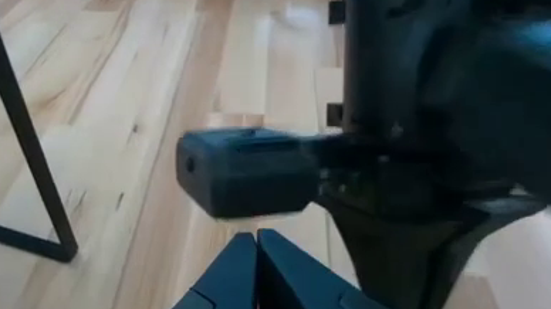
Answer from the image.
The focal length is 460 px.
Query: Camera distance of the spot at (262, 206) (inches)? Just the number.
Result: 5
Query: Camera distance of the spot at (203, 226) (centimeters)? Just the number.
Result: 29
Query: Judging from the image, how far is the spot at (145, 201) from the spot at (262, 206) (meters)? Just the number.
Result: 0.18
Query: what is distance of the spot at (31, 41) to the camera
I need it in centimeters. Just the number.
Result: 45
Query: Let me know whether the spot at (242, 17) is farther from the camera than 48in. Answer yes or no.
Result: No
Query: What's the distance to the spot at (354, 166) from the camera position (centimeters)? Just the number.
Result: 16
